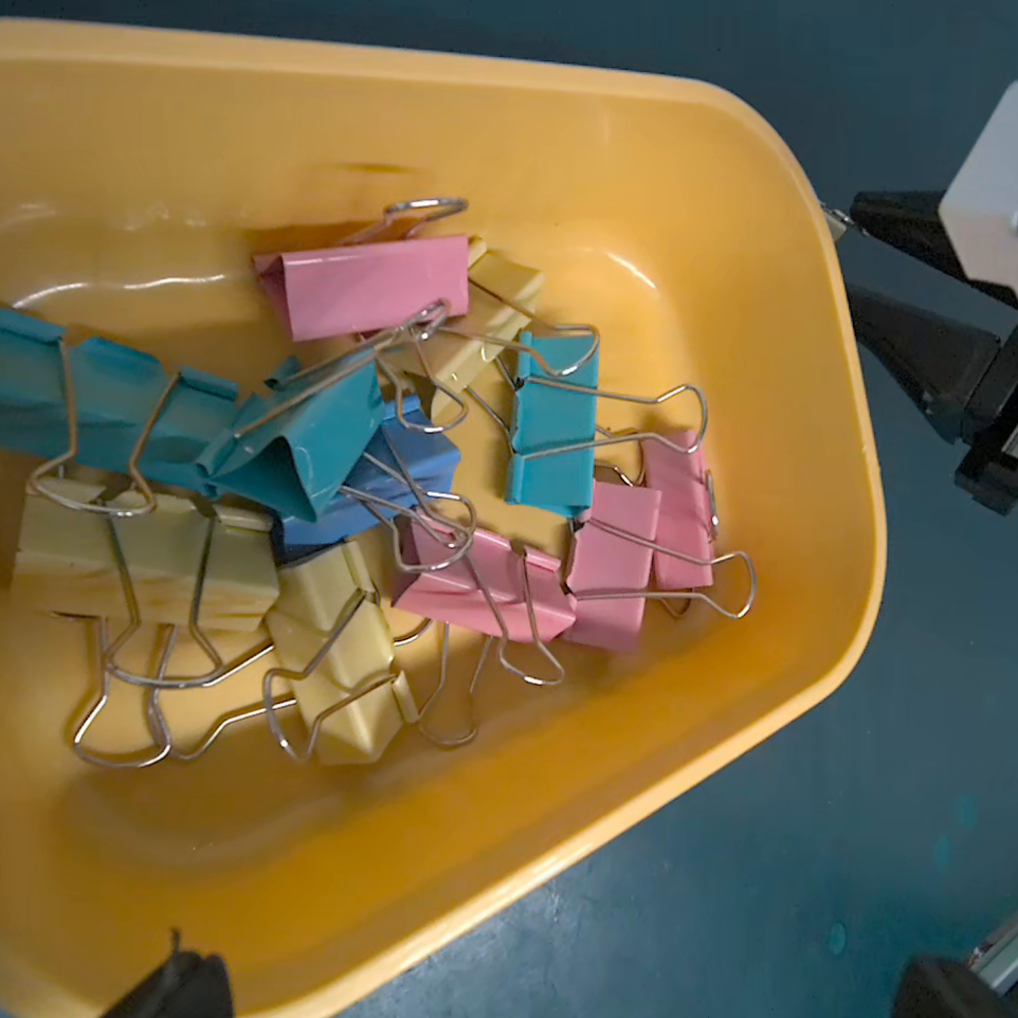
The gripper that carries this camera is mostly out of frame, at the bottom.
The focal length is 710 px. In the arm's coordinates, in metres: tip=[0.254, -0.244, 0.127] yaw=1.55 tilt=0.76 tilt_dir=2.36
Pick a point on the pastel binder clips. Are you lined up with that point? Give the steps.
Pastel binder clips: at (329, 476)
Spot straight below the gripper: (375, 855)
Error right in the image ~ -0.011 m
Error up in the image ~ 0.080 m
Image right, in the arm's axes = (cos(yaw), sin(yaw)) = (cos(1.55), sin(1.55)) = (0.021, 1.000)
Image up, in the arm's axes = (-sin(yaw), cos(yaw)) = (-1.000, 0.021)
Move = error right * image right + error up * image up = -0.011 * (0.021, 1.000) + 0.080 * (-1.000, 0.021) = (-0.080, -0.009) m
New position = tip + move = (0.254, -0.244) + (-0.080, -0.009) = (0.174, -0.253) m
Distance to move = sqrt((-0.080)**2 + (-0.009)**2) = 0.081 m
Lined up (within 0.02 m)? 0.081 >= 0.02, so no
